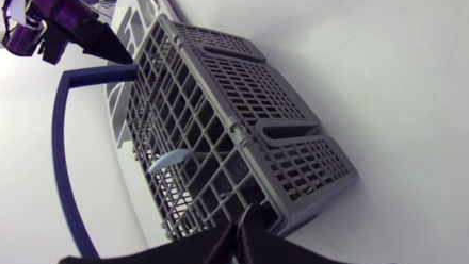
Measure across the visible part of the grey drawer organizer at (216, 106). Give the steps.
Physical span ≈ 17.3 cm
Opposite edges: (150, 187), (282, 78)
Span in the image = √((282 − 150)² + (187 − 78)²) = 171 px
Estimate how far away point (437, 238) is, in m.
0.152
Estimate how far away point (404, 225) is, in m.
0.175
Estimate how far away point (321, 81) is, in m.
0.217
